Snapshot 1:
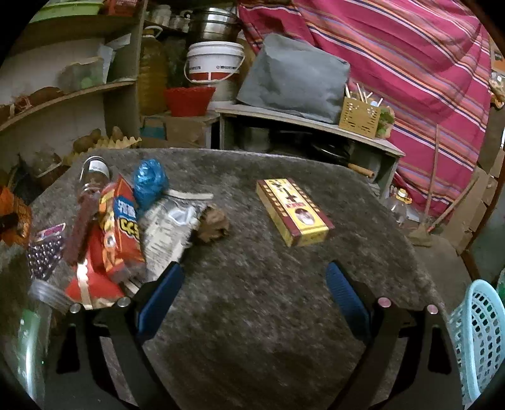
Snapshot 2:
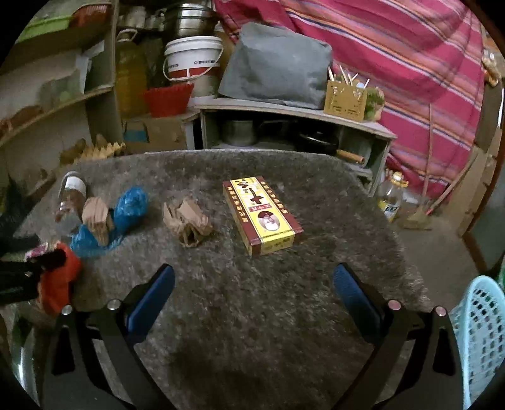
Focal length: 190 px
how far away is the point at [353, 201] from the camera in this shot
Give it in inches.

10.7 inches.

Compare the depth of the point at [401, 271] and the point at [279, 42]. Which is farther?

The point at [279, 42].

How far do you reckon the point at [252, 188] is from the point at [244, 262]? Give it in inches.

4.1 inches.

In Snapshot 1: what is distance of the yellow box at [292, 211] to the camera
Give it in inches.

9.2 inches.

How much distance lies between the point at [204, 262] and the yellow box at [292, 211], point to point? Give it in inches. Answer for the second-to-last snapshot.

4.7 inches.

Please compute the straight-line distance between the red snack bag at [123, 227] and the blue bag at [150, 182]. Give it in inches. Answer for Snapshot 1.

2.8 inches.

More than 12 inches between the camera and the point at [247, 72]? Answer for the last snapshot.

Yes.

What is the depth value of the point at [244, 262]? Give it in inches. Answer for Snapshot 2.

7.5 inches.

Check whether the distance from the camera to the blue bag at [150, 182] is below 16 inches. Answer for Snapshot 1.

Yes.

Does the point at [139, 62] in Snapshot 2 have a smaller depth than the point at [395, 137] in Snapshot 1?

Yes.

